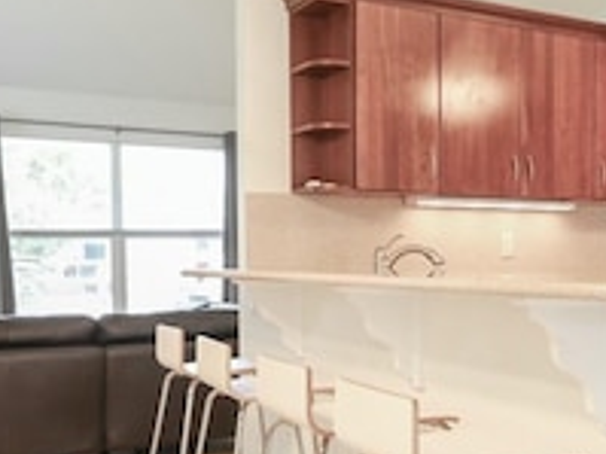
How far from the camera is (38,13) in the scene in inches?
276

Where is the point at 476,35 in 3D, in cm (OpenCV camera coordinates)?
(85, -93, 437)

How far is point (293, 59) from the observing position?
4.26 meters

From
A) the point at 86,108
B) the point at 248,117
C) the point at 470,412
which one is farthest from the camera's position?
the point at 86,108

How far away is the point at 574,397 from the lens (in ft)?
6.25

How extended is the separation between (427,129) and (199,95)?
4573 millimetres

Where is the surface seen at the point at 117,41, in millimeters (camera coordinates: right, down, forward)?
(-1273, -1360, 7431)

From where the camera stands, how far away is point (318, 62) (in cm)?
415

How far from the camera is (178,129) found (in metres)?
8.68

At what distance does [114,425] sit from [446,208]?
2.01m

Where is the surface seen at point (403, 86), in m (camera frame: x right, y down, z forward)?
(0.48, -0.64, 4.19)

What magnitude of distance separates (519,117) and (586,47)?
591mm

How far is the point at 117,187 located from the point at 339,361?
5.68 meters

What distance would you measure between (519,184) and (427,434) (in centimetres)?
238

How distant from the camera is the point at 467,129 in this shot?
14.2 ft

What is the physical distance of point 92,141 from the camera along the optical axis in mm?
8513

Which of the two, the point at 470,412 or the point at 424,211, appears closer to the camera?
the point at 470,412

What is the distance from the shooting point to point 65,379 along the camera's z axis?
4854 millimetres

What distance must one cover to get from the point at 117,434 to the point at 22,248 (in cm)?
373

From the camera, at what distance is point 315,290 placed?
11.3 ft

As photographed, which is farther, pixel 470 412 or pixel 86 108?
pixel 86 108

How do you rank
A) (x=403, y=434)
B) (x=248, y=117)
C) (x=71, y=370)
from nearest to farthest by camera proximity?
(x=403, y=434) < (x=248, y=117) < (x=71, y=370)

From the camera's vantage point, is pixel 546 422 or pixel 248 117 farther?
pixel 248 117
